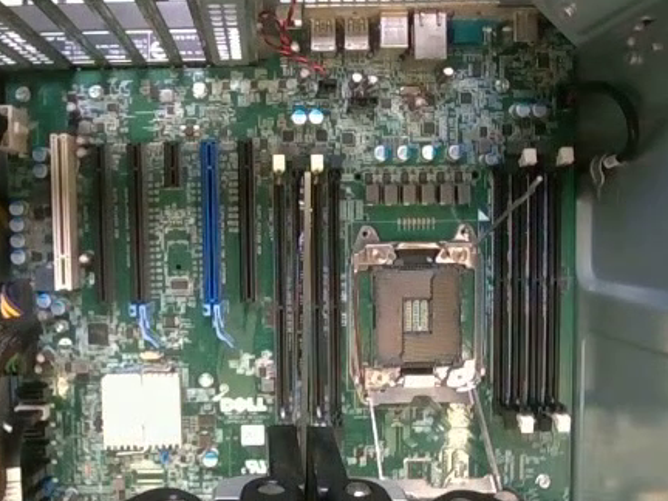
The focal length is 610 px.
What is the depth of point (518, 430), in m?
0.340
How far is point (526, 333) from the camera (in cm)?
34.5
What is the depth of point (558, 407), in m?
0.336
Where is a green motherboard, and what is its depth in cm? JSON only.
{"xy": [164, 376], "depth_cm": 34.7}
